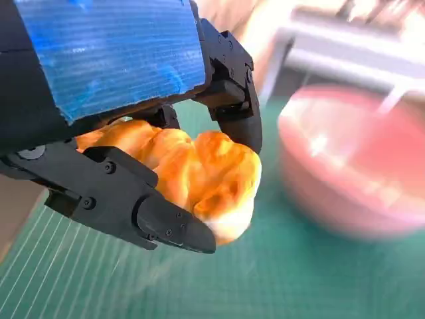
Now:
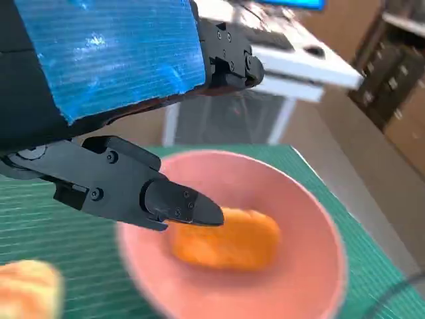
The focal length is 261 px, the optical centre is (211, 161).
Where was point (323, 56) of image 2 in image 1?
out of view
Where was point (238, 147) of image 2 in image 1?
hidden
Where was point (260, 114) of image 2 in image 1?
hidden
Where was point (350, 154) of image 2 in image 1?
out of view
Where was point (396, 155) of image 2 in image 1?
out of view
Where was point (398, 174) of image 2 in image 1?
out of view
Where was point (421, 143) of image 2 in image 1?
out of view
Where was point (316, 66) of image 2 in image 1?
out of view
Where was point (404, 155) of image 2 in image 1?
out of view
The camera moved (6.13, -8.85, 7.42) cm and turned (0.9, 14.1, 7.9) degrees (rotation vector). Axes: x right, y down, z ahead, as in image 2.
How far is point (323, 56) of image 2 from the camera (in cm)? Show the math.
Match in image 1: out of view, so can't triangulate
Depth by eye ≈ 100.9 cm
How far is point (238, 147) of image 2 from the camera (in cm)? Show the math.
Match in image 1: hidden, so can't triangulate
Depth by eye ≈ 50.6 cm
